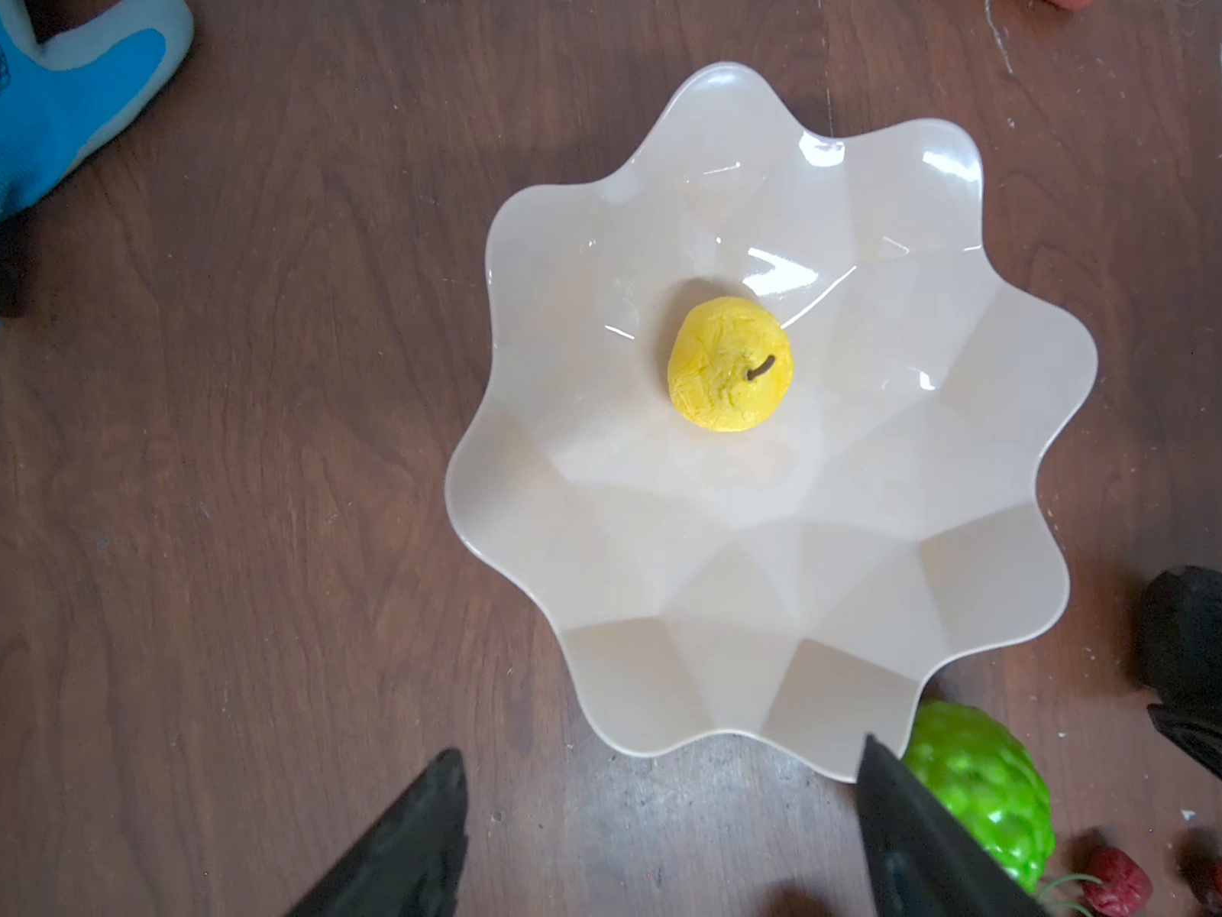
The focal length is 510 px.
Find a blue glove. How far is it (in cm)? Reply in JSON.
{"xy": [63, 87], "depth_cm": 20.9}
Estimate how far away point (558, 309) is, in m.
0.208
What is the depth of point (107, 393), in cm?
22.4
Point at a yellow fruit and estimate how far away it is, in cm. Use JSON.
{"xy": [731, 364], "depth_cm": 21.1}
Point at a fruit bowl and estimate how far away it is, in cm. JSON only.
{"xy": [761, 578], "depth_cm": 24.5}
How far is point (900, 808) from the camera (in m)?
0.076
